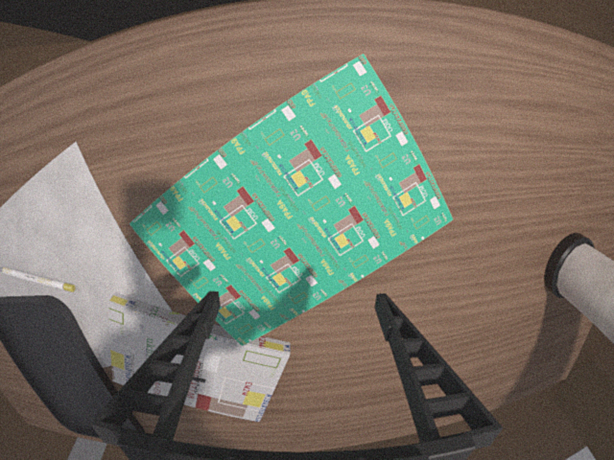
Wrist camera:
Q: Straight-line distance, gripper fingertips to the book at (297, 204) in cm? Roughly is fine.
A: roughly 11 centimetres
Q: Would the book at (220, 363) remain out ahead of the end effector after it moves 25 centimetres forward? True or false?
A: False.
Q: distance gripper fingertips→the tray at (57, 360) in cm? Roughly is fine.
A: Around 43 centimetres, I'd say.
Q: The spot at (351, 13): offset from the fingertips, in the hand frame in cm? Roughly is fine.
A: 4 centimetres to the right, 18 centimetres up and 14 centimetres forward to get there.
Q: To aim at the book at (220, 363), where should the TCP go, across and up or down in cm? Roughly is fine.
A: Adjust 9 centimetres to the left and 16 centimetres down.
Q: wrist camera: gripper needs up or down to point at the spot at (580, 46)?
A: Move the hand up.
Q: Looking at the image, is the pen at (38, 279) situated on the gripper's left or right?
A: Pretty sure it's left.
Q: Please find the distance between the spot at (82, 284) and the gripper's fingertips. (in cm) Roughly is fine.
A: Around 28 centimetres, I'd say.
